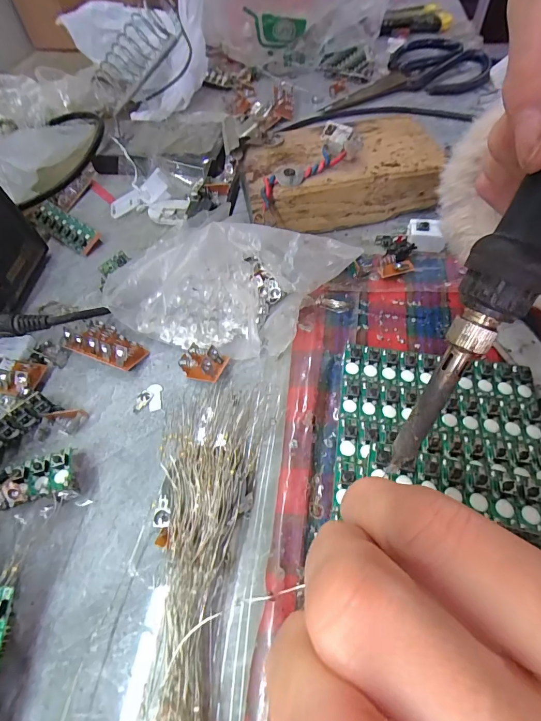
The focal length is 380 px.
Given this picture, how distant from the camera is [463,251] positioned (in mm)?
192

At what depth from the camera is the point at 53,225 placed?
30.0 cm

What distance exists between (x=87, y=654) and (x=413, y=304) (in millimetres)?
243

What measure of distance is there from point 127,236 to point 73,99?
215 millimetres

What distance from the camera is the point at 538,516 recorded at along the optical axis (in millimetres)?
144

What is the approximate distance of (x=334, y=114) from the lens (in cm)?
39.4

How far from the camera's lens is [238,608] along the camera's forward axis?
0.521 feet

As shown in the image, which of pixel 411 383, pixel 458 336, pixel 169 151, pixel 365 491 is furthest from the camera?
pixel 169 151

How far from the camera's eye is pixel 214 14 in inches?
16.02

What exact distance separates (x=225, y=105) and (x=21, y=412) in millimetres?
374

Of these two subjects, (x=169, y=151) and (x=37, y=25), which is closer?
(x=169, y=151)

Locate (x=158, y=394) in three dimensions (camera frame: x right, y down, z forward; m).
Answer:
(-0.064, 0.020, 0.218)

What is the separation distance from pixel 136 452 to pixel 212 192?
225mm

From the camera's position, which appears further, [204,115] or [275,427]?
[204,115]

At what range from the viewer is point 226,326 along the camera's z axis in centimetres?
23.9

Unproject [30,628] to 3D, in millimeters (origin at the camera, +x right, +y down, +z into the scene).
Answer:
(-100, 112, 158)

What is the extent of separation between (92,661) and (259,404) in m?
0.130

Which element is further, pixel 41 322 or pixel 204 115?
pixel 204 115

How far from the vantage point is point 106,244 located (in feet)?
0.969

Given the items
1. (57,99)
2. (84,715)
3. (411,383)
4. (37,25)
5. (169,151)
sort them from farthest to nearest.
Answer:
(37,25)
(57,99)
(169,151)
(411,383)
(84,715)

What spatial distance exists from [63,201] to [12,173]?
39 mm

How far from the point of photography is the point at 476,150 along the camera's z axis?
178 mm

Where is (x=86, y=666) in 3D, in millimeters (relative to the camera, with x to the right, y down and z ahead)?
(-73, 121, 150)
